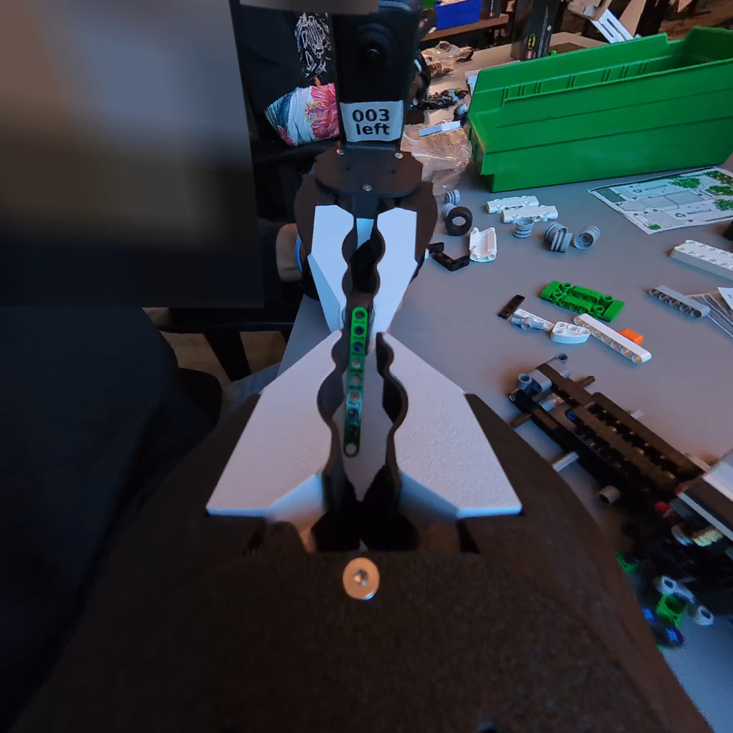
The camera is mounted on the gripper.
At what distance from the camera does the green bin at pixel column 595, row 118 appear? 344 mm
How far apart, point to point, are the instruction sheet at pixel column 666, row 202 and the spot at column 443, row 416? 445 mm
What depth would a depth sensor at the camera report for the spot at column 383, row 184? 202 mm
